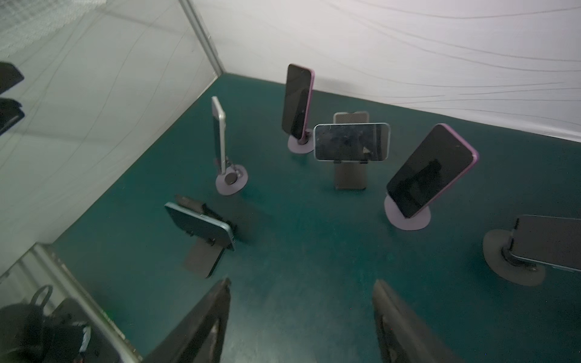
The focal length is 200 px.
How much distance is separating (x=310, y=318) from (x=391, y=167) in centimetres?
33.5

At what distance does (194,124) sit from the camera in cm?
67.6

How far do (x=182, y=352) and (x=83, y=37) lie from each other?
75.0cm

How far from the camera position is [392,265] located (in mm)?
365

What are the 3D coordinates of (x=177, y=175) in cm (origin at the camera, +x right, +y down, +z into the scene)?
(-34.6, 0.2, 56.8)

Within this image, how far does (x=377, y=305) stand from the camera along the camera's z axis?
8.2 centimetres

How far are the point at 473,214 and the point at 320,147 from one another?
31.5 cm

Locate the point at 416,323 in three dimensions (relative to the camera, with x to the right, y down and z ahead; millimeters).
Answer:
(37, 44, 64)

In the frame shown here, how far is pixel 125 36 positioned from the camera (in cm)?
55.9

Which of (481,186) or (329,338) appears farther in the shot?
(481,186)

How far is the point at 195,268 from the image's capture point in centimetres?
41.8

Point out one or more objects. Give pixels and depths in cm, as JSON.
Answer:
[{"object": "purple-edged phone", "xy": [430, 172], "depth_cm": 30.8}]

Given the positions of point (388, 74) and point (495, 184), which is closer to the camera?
point (495, 184)

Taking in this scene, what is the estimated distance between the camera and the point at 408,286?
34.5cm

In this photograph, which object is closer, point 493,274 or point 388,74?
point 493,274

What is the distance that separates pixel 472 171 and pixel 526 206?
0.327 feet

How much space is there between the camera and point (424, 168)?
1.036 ft

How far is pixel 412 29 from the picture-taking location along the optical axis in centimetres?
43.2
